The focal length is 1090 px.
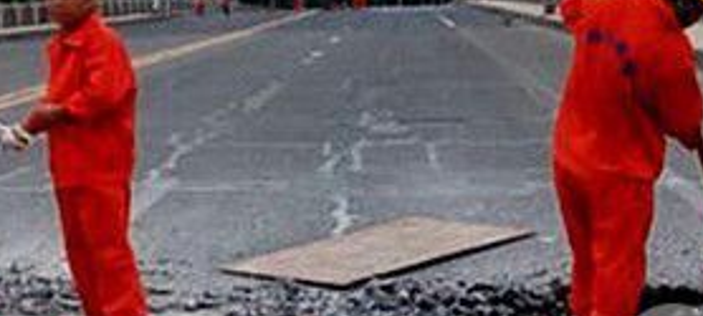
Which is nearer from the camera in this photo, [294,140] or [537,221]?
[537,221]

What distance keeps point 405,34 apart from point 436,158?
2152 cm

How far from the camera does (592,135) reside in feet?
12.2

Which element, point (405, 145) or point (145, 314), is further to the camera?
point (405, 145)

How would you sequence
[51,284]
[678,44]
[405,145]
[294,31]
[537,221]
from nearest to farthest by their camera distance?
[678,44] → [51,284] → [537,221] → [405,145] → [294,31]

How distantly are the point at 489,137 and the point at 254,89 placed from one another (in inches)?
216

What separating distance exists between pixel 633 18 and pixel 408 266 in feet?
6.19

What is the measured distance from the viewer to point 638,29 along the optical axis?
3.60m

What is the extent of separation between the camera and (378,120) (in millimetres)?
10915

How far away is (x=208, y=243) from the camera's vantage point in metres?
5.70

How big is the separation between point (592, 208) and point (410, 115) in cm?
754

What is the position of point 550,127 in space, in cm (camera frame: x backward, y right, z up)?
(-1003, 178, 28)

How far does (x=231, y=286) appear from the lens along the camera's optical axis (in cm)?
488

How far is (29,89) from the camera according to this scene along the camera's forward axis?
1443cm

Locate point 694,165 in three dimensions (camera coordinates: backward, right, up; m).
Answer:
(-7.83, 2.38, -0.05)

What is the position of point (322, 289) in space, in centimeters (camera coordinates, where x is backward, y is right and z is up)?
(-480, -13, -58)

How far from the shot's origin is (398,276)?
499 centimetres

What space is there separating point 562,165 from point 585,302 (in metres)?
0.52

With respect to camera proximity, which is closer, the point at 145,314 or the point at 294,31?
the point at 145,314

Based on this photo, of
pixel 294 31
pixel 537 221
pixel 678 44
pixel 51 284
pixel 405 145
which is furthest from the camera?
pixel 294 31

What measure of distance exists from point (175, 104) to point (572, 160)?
9175 mm

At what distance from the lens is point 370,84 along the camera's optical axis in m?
14.9

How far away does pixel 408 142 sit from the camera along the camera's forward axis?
928cm
